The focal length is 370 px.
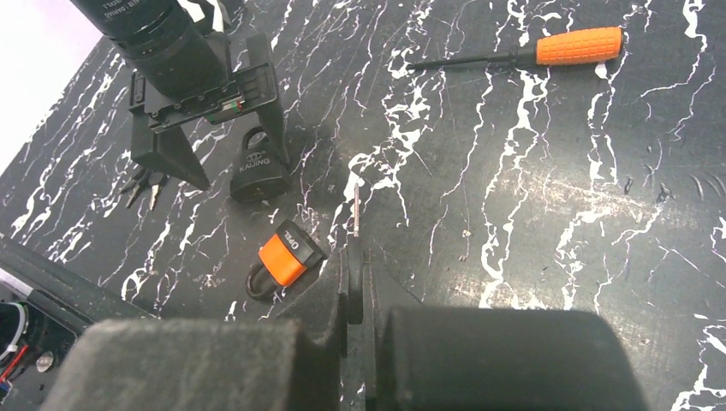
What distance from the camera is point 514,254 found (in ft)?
0.911

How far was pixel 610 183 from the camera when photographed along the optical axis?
275 mm

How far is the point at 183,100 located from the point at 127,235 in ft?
0.690

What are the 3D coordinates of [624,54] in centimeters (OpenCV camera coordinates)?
(22.3, -13.2, 31.3)

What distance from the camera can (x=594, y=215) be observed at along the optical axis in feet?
0.887

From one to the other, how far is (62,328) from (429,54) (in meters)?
0.482

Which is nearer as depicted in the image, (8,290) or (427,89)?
(427,89)

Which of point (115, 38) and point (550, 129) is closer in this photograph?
point (115, 38)

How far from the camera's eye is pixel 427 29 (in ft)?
1.302

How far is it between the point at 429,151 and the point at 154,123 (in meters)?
0.232

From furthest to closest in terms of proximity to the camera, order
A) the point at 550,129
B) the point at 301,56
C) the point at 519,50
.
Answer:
the point at 301,56, the point at 519,50, the point at 550,129

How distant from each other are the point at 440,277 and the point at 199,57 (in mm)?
252

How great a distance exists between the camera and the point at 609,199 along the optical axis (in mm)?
271

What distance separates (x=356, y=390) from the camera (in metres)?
0.085

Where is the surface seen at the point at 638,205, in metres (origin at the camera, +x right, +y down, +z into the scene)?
(0.197, -0.003, 0.264)

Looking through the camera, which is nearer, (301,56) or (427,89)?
(427,89)

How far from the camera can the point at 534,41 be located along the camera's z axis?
0.348 m

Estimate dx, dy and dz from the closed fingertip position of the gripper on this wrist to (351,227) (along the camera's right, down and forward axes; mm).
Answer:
(-3, -2, 182)

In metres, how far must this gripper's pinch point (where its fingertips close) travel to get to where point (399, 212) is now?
0.177

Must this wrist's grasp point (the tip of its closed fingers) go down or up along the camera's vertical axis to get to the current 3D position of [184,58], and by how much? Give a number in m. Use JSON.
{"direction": "up", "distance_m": 0.130}

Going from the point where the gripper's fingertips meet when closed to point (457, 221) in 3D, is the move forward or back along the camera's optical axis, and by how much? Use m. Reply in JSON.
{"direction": "forward", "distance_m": 0.153}

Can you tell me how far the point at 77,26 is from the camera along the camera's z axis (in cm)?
64.1

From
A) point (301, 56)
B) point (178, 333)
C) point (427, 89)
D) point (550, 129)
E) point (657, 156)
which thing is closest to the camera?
point (178, 333)

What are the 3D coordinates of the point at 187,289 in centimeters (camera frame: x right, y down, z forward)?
(-17.2, 7.9, 36.1)

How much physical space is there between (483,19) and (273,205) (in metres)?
0.287

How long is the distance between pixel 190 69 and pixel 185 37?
0.024 metres

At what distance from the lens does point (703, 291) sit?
0.232m
